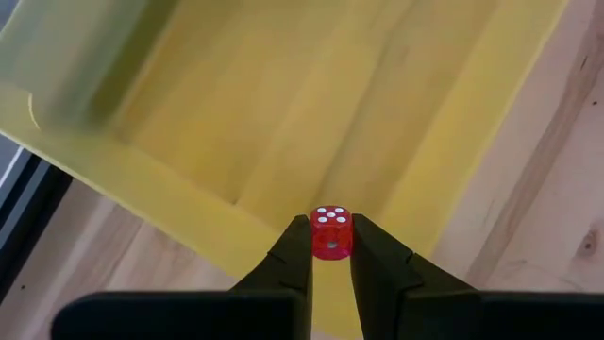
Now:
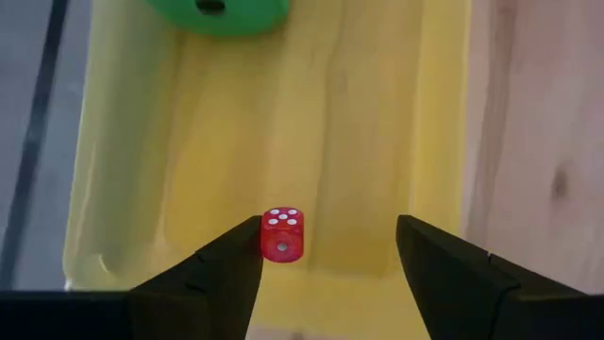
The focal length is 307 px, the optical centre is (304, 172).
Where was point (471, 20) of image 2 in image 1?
[559, 40]
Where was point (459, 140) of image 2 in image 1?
[501, 163]
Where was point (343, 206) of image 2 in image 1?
[354, 191]
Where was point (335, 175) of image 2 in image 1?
[357, 155]
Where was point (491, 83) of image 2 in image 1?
[555, 115]
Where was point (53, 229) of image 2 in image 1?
hidden
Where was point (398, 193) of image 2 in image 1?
[418, 197]
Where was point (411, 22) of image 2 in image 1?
[495, 20]
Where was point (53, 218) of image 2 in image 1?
hidden
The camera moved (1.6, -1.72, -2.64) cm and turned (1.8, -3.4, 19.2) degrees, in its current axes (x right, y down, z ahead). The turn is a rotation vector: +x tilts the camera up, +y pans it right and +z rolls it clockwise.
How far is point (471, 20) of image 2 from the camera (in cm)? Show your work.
In image 1: (559, 40)
Lens distortion: small
Without the rotation = (559, 40) rotated by (-1.8, 3.4, -19.2) degrees = (527, -36)
Shift in x = 527 - 471 = 56 px
Pixels from centre = 527 - 304 = 223 px
Depth = (focal length * move right - pixels from centre * move ahead) / shift = (307 * 1.6 - 223 * (-2.64)) / 56 = (491.2 - (-588.72)) / 56 = 1079.92 / 56 = 19.3 cm
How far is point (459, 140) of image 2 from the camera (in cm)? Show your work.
In image 1: (501, 163)
Lens distortion: small
Without the rotation = (501, 163) rotated by (-1.8, 3.4, -19.2) degrees = (514, 103)
Shift in x = 514 - 459 = 55 px
Pixels from centre = 514 - 304 = 210 px
Depth = (focal length * move right - pixels from centre * move ahead) / shift = (307 * 1.6 - 210 * (-2.64)) / 55 = (491.2 - (-554.4)) / 55 = 1045.6 / 55 = 19.0 cm
